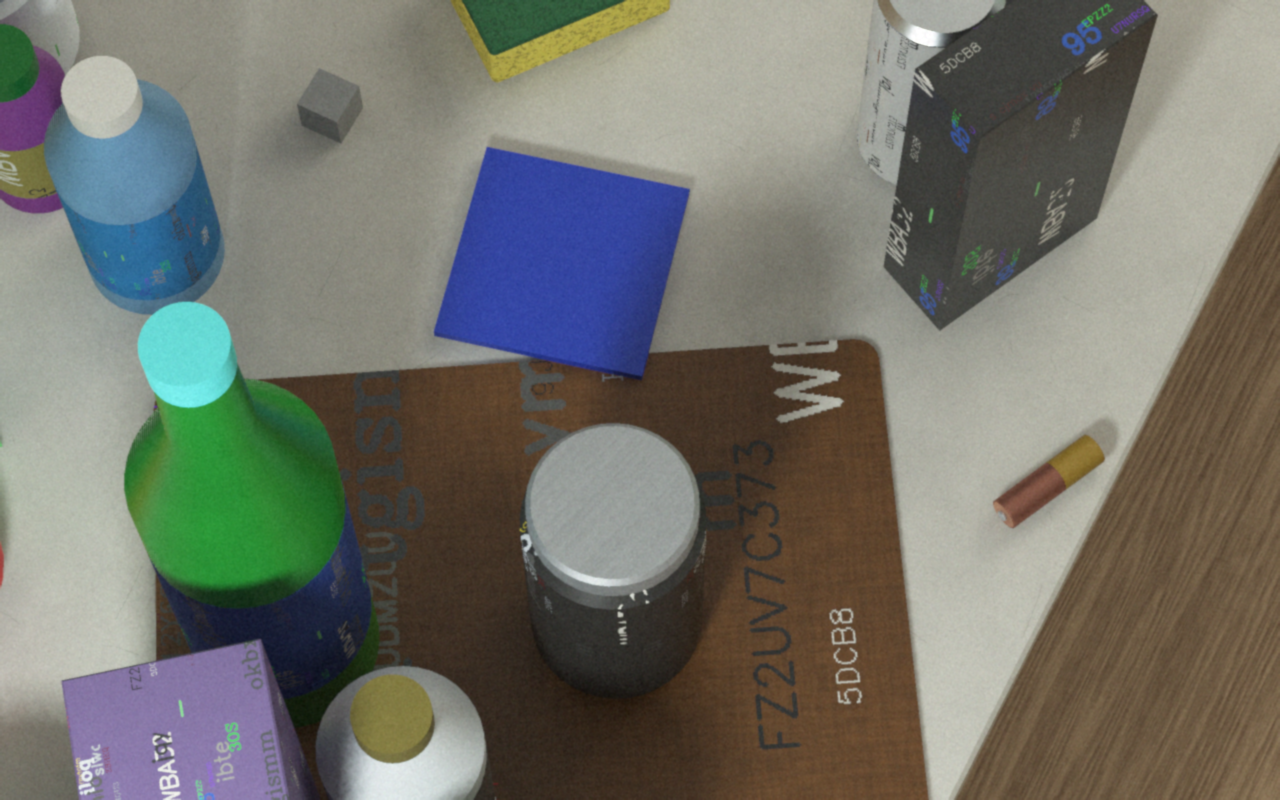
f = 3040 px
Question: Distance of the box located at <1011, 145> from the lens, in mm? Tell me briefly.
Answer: 1181 mm.

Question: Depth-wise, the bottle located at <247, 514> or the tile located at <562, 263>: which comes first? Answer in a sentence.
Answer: The bottle is nearer the lens.

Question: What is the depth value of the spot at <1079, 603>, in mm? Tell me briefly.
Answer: 1926 mm.

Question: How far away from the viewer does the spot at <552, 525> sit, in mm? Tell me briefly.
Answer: Depth: 1130 mm.

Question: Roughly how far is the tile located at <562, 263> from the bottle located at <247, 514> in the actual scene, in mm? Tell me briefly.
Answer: Close to 302 mm.

